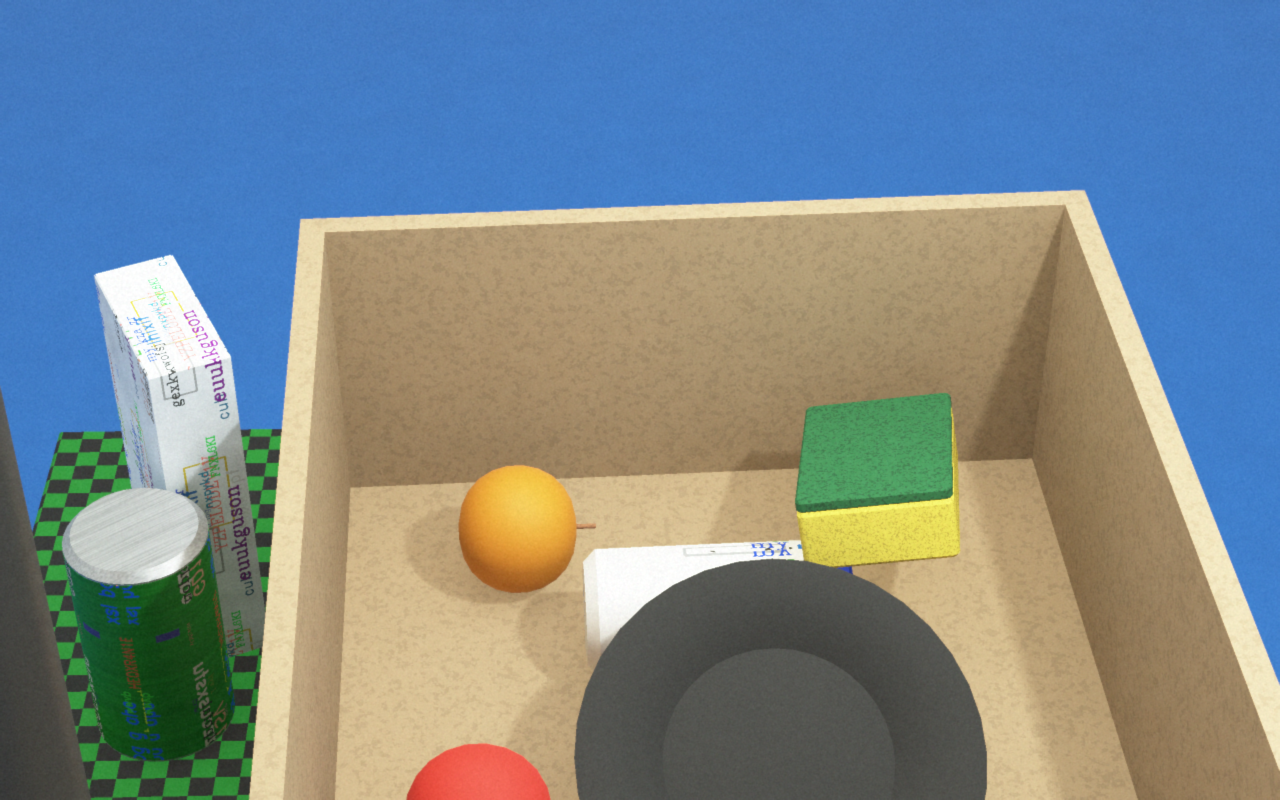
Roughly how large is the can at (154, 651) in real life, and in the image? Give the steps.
Real size ≈ 13.3 cm
Endpoints: (127, 489), (172, 759)
Apparent size = √((172 - 127)² + (759 - 489)²) = 274 px
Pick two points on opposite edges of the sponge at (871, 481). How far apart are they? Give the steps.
Real size ≈ 7.6 cm
Endpoints: (796, 488), (957, 474)
Apparent size = √((957 - 796)² + (488 - 474)²) = 162 px
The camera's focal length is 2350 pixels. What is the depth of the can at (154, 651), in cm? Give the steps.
Distance = focal length × real size / apparent size = 2350 × 13.3 / 274 = 114.1 cm
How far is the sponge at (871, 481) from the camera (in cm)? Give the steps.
Distance = focal length × real size / apparent size = 2350 × 7.6 / 162 = 110.2 cm
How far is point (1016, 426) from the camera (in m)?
1.28
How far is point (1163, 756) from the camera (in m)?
1.05
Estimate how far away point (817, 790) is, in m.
1.06
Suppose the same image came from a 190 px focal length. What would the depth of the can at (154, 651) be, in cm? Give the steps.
Distance = focal length × real size / apparent size = 190 × 13.3 / 274 = 9.2 cm
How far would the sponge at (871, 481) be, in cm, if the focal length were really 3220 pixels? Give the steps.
Distance = focal length × real size / apparent size = 3220 × 7.6 / 162 = 151.1 cm
